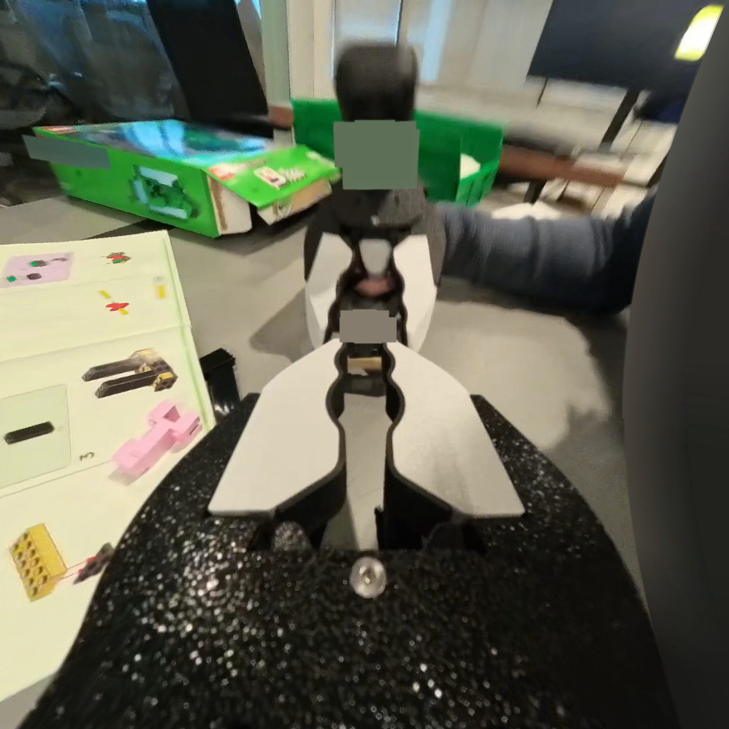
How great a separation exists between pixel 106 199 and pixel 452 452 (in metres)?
0.546

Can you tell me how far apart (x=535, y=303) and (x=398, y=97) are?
0.270 m

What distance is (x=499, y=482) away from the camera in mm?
69

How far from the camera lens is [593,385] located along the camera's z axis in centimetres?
25.9

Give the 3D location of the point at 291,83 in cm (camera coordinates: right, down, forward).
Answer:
(-78.4, -299.6, 326.4)

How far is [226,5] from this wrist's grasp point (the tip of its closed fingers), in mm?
1647

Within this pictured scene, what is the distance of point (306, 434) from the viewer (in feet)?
0.266

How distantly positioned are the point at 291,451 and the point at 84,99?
13.220 feet

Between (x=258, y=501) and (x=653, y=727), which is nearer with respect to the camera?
(x=653, y=727)

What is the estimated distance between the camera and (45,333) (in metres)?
0.233

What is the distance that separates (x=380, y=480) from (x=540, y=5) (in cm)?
424.2

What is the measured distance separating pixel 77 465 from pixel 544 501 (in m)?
0.219

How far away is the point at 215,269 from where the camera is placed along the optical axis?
1.090ft

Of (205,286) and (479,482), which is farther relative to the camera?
(205,286)

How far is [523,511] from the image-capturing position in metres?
0.064

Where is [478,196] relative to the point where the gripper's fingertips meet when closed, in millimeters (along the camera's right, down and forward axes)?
(189, -269, 362)

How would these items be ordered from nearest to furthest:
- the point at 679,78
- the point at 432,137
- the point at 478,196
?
the point at 432,137 → the point at 478,196 → the point at 679,78

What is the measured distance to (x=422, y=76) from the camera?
10.530ft

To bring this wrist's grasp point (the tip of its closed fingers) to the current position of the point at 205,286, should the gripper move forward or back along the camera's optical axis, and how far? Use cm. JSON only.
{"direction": "forward", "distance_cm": 16.3}

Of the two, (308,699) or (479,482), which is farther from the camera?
(479,482)

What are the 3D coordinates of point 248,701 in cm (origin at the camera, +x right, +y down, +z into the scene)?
(-1.4, 4.2, 3.8)

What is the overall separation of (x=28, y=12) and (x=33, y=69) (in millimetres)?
362

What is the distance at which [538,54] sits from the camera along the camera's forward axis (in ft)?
6.123

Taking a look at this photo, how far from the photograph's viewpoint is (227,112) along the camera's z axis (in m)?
1.087

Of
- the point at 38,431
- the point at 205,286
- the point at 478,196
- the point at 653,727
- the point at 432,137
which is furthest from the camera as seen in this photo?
the point at 478,196

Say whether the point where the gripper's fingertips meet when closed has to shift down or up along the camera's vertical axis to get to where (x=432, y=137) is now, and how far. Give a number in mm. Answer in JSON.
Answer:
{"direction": "up", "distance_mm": 280}

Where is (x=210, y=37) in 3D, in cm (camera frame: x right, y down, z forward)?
(-51.6, -109.5, 102.4)
